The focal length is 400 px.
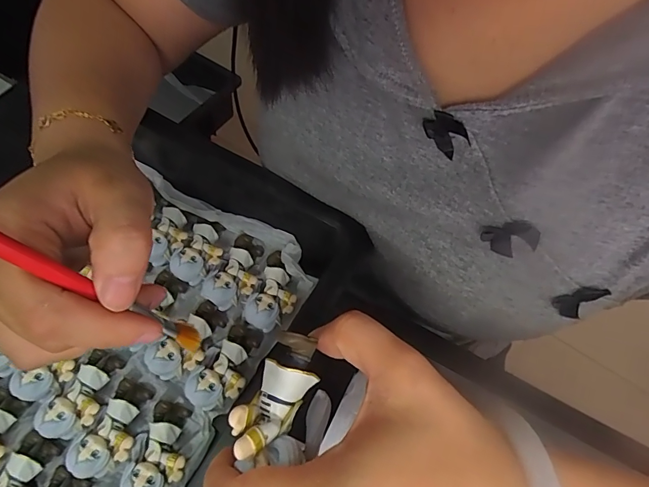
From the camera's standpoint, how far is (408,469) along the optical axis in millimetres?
127

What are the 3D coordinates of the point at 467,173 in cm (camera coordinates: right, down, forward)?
(7.1, -3.5, 20.1)

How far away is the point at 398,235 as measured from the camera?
0.241 meters

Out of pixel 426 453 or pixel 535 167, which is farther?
pixel 535 167

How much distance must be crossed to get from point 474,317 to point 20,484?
12.23 inches

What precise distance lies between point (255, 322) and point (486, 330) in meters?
0.167

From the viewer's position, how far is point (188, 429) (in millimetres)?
293

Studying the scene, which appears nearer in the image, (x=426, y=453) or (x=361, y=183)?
(x=426, y=453)

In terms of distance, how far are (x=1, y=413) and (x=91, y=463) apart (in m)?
0.080

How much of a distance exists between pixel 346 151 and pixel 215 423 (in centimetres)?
21.7

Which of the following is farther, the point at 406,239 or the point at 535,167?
the point at 406,239

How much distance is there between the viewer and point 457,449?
136 millimetres

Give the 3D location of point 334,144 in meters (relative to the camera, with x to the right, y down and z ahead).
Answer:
(0.006, -0.062, 0.253)

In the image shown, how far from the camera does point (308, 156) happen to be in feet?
0.859

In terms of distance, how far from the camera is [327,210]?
28.3 centimetres

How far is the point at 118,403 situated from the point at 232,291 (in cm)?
11.1

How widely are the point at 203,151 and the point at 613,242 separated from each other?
0.644m

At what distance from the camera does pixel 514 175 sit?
18.0cm

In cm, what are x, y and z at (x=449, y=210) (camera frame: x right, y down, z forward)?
(6.2, -1.7, 20.3)

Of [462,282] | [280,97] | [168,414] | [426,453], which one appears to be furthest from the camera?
[168,414]

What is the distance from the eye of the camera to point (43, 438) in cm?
27.0

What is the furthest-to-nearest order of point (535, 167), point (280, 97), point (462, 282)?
point (280, 97) > point (462, 282) > point (535, 167)

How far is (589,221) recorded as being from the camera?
0.573 ft
